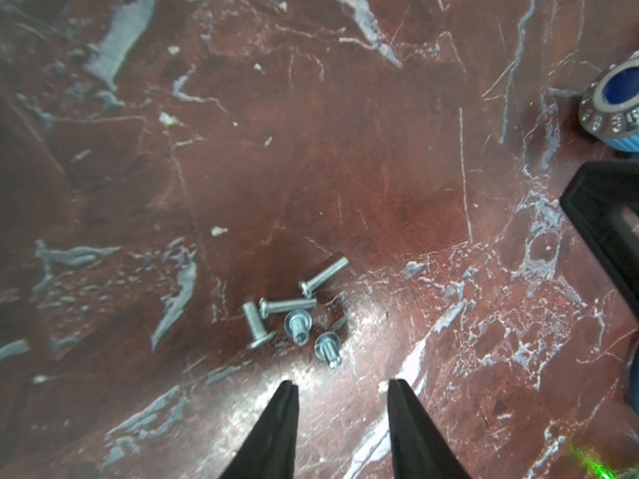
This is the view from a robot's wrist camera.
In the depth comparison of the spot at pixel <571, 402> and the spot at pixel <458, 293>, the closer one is the spot at pixel <458, 293>.
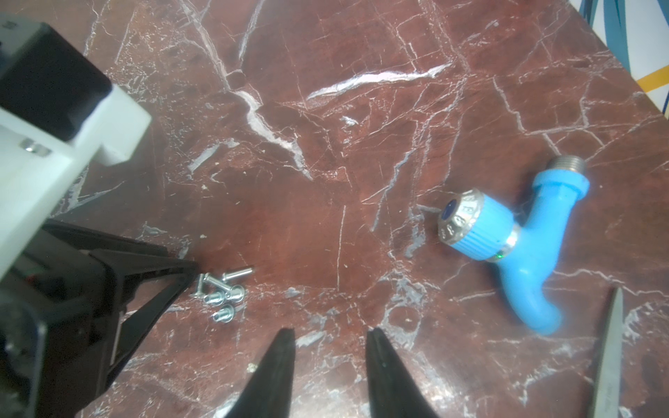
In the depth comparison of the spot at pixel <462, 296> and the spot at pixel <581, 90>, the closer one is the spot at pixel <462, 296>.
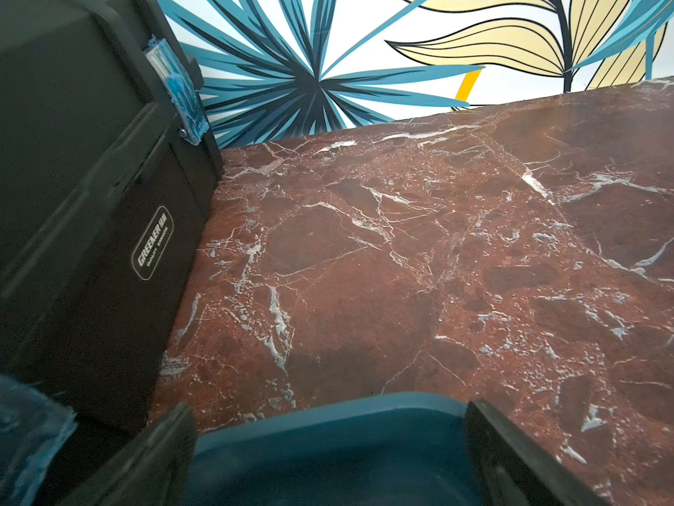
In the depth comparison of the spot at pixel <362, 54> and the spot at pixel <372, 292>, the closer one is the spot at pixel <372, 292>.
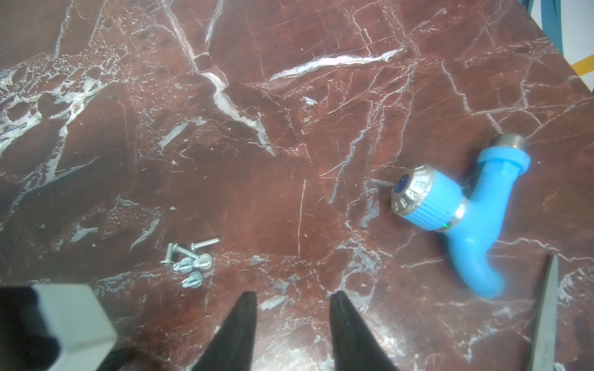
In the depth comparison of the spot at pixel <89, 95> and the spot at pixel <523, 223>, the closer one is the spot at pixel <523, 223>.
